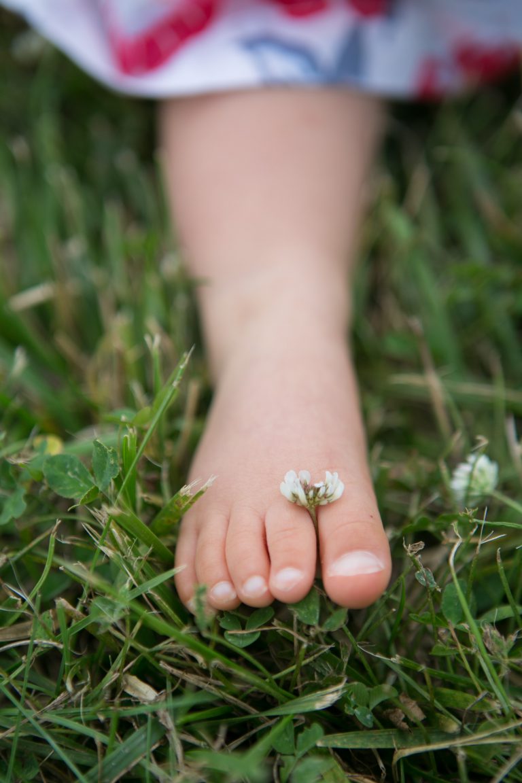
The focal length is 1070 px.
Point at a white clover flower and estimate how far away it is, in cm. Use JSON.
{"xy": [310, 490], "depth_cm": 26.9}
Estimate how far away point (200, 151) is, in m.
0.369
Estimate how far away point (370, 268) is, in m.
0.395
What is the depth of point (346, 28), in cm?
37.2
